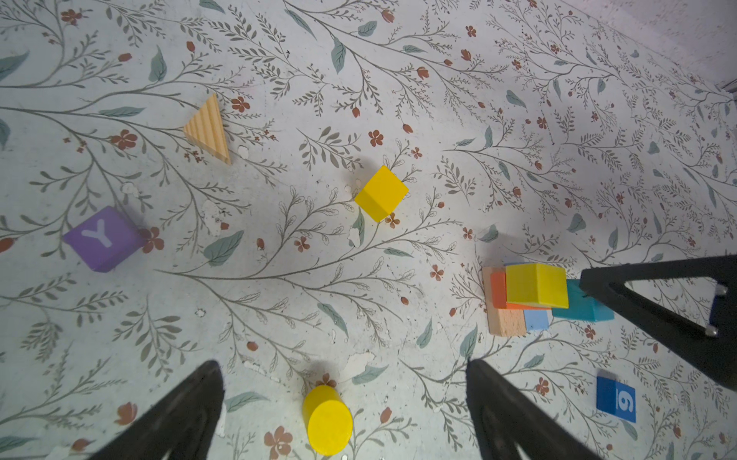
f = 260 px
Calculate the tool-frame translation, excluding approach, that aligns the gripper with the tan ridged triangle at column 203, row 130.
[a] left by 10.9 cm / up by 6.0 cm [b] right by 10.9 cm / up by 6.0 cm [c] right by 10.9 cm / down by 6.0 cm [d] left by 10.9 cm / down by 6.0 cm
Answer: [a]
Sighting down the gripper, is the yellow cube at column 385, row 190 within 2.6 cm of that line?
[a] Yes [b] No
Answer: [b]
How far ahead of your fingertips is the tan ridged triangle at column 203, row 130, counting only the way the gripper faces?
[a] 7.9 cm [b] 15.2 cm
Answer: [b]
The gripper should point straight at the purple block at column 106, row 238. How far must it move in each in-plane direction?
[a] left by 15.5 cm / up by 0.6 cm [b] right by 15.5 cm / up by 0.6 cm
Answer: [a]
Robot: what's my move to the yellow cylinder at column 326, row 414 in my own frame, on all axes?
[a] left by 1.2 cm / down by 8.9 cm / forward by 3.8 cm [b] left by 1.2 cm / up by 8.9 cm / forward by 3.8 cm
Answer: [a]
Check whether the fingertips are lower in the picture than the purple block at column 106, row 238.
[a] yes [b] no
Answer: [a]
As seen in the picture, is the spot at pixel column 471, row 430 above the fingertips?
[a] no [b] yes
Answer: [a]
